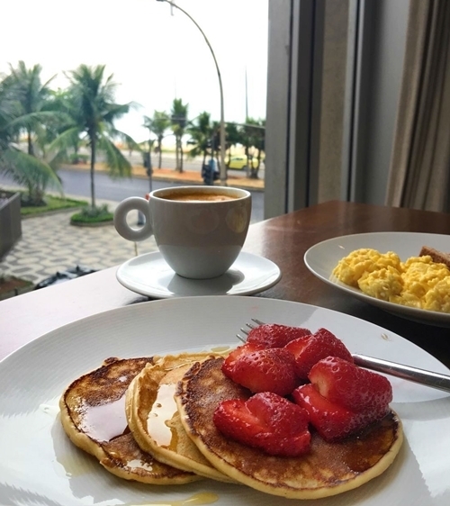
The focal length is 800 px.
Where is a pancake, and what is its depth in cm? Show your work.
Position in the image: (282, 470)
Edges: (179, 411), (379, 474)
Size in pixels = sqrt((379 - 179)**2 + (474 - 411)**2) = 210 px
True size ~ 10.3 cm
Depth = focal length * true size / size in pixels = 800 * 10.3 / 210 = 39.2 cm
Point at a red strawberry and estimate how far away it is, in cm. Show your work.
Position in the image: (265, 424)
Edges: (214, 411), (310, 435)
Size in pixels = sqrt((310 - 214)**2 + (435 - 411)**2) = 99 px
True size ~ 4.9 cm
Depth = focal length * true size / size in pixels = 800 * 4.9 / 99 = 39.6 cm
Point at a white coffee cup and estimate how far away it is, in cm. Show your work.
Position in the image: (192, 227)
Edges: (114, 218), (246, 232)
Size in pixels = sqrt((246 - 114)**2 + (232 - 218)**2) = 133 px
True size ~ 10.0 cm
Depth = focal length * true size / size in pixels = 800 * 10.0 / 133 = 60.2 cm
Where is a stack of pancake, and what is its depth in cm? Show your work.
Position in the image: (189, 441)
Edges: (62, 398), (386, 468)
Size in pixels = sqrt((386 - 62)**2 + (468 - 398)**2) = 331 px
True size ~ 16.8 cm
Depth = focal length * true size / size in pixels = 800 * 16.8 / 331 = 40.6 cm
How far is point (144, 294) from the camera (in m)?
0.562
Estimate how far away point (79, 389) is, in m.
0.436
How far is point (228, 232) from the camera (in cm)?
60.6
